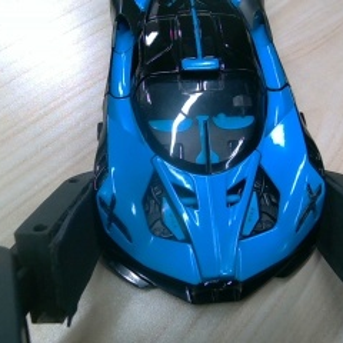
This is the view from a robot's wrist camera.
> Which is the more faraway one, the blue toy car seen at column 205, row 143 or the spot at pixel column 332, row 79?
Probably the spot at pixel column 332, row 79.
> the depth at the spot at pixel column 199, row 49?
Approximately 9.1 cm.
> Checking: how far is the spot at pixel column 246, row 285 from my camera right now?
7.5 cm.
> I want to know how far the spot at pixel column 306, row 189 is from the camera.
Depth: 7.9 cm.
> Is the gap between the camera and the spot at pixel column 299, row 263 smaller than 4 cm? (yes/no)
No
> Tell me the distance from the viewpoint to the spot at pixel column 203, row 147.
Maybe 8.4 cm.
